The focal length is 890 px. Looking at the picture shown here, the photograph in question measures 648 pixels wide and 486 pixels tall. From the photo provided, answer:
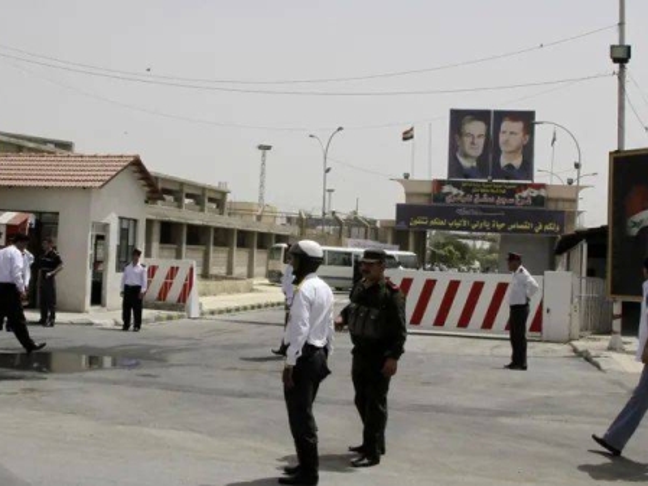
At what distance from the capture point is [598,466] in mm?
7525

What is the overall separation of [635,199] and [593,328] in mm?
5781

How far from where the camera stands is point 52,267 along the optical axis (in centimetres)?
1922

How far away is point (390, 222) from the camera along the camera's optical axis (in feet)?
250

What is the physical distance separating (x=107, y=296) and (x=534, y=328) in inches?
434

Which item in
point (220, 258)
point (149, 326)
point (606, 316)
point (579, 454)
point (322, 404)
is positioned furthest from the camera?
point (220, 258)

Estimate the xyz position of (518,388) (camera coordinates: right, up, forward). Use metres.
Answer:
(2.67, -2.00, 12.31)

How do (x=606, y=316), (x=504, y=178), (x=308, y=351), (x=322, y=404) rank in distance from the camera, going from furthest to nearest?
(x=504, y=178)
(x=606, y=316)
(x=322, y=404)
(x=308, y=351)

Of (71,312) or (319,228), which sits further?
(319,228)

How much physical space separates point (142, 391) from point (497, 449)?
4.31m

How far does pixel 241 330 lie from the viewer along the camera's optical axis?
20584 mm

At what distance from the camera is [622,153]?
61.4ft

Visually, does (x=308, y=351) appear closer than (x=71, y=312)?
Yes

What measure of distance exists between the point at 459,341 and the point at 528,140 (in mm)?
48629

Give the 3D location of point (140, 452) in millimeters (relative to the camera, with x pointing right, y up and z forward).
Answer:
(-1470, -1678, 7133)

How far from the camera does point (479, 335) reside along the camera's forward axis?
21899 mm

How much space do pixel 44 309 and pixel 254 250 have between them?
39.6 meters

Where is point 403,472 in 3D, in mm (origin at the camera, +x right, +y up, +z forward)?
(617, -1784, 6967)

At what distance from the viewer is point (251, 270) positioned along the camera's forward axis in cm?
5815

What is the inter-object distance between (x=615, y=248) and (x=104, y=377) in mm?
11617

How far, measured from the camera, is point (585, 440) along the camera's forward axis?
28.4ft

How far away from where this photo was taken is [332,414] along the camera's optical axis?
9411 millimetres

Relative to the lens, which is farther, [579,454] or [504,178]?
[504,178]
